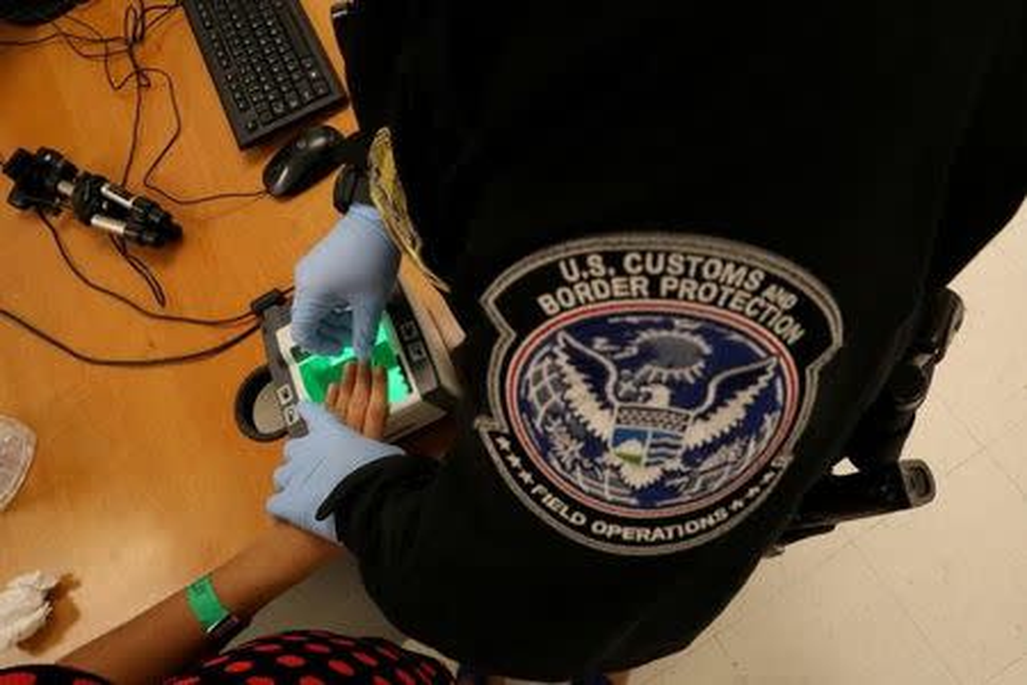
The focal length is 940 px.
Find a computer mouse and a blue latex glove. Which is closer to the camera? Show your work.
Computer mouse: at (304, 160), depth ≈ 101.7 cm
Blue latex glove: at (345, 286), depth ≈ 90.9 cm
Depths: 90.9 < 101.7
Answer: blue latex glove
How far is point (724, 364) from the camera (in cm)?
53.0
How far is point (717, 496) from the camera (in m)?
0.571
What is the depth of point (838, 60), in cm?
47.0
